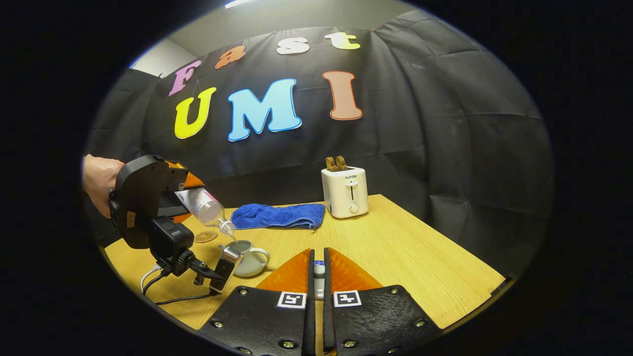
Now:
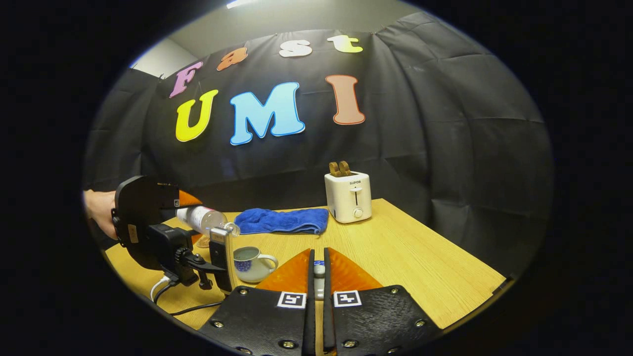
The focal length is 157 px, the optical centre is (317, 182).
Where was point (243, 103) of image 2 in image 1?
[241, 99]
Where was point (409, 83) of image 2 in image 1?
[406, 79]
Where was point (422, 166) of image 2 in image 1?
[420, 162]
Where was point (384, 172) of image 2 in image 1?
[382, 168]
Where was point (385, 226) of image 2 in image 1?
[382, 222]
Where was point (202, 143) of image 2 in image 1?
[200, 140]
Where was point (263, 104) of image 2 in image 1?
[260, 100]
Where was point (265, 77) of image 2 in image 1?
[263, 74]
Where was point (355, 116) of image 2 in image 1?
[352, 112]
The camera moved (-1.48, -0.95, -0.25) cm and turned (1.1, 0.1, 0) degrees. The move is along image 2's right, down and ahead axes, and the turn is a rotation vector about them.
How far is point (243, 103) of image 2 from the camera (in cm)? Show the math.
Match in image 1: (241, 99)
Lens distortion: too large to triangulate
Estimated depth ≈ 62.3 cm
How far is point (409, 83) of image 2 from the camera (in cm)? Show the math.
Match in image 1: (406, 79)
Lens distortion: too large to triangulate
Estimated depth ≈ 50.4 cm
